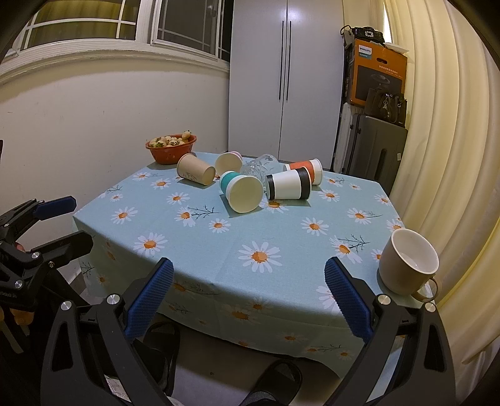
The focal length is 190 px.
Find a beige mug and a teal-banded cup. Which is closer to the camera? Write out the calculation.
Beige mug: pixel (400, 274), depth: about 18.8 cm
Teal-banded cup: pixel (243, 190), depth: about 36.4 cm
Compare the depths: 18.8 < 36.4
Answer: beige mug
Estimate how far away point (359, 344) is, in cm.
22.0
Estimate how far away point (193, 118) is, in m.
1.23
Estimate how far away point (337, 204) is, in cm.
42.4
